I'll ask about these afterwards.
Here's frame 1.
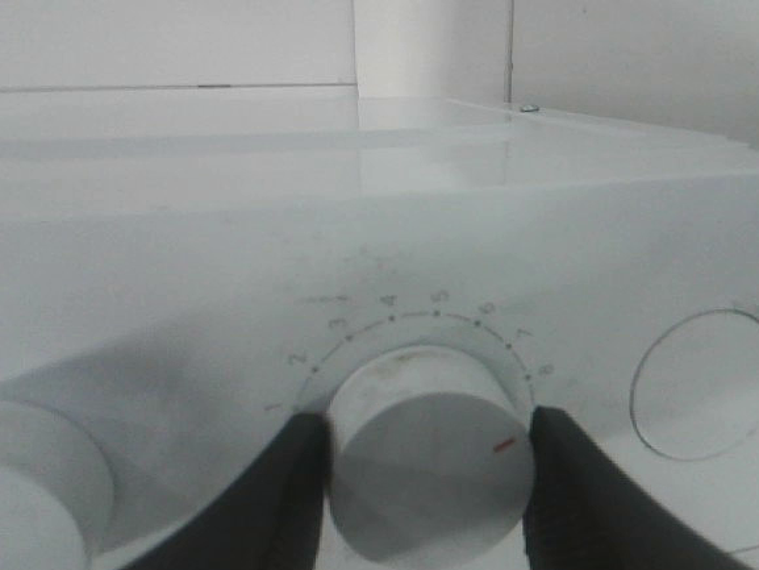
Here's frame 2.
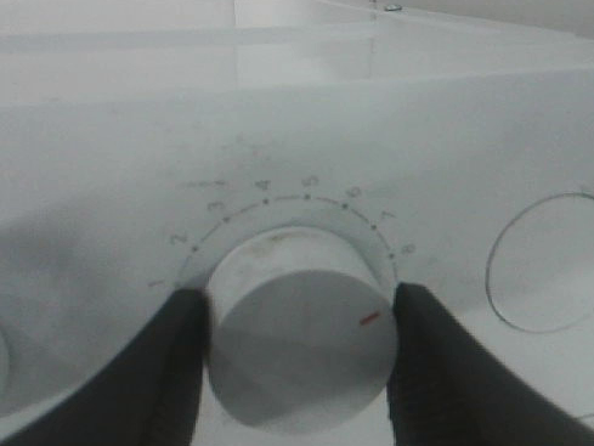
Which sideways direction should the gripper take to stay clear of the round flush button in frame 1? left
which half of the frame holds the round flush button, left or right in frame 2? right
